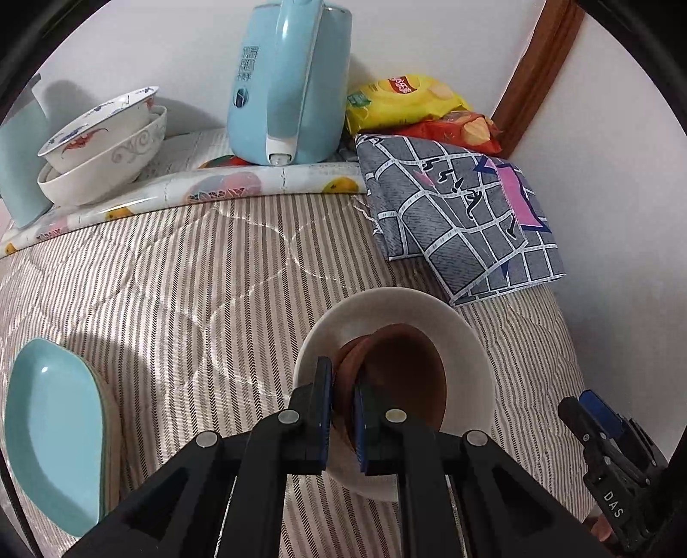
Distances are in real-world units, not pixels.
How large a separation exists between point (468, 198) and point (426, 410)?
0.230 m

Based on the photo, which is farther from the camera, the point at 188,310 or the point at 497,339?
the point at 497,339

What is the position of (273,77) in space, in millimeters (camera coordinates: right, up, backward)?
(-50, 166, -141)

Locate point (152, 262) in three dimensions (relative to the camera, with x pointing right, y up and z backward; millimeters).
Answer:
(-170, 33, -194)

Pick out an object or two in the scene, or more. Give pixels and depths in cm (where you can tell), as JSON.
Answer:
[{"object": "teal plates", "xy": [47, 425]}, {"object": "dark brown dish", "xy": [402, 374], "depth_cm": 13.5}, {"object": "white bowl", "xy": [468, 344], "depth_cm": 15.5}, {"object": "blue kettle", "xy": [288, 86], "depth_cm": 14.9}]

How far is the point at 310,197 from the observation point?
0.263 m

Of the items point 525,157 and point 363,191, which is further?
point 525,157

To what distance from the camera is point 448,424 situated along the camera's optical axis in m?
0.146

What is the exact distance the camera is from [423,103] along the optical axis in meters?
0.267

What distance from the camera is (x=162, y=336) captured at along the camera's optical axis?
168 millimetres

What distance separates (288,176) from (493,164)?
0.243 meters

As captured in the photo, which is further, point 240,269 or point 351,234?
point 351,234

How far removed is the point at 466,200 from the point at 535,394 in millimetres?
222

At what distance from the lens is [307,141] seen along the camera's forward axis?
0.247m

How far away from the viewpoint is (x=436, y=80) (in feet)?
0.868

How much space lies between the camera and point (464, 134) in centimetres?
26.1

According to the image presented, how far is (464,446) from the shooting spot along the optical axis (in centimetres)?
6.3

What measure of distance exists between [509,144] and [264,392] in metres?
0.614
